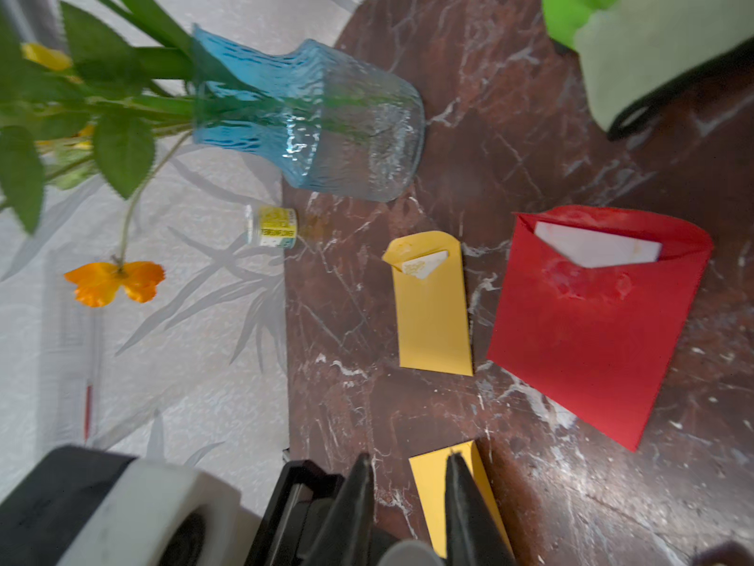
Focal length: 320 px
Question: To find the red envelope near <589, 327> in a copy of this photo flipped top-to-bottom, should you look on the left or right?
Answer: Right.

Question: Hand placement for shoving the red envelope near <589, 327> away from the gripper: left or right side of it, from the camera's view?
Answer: Left.

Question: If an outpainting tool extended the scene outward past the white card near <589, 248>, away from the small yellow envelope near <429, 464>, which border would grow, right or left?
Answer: Right.

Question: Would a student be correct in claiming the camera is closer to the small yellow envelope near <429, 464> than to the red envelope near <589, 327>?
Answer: No.

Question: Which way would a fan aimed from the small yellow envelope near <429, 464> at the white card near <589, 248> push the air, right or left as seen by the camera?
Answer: Right.

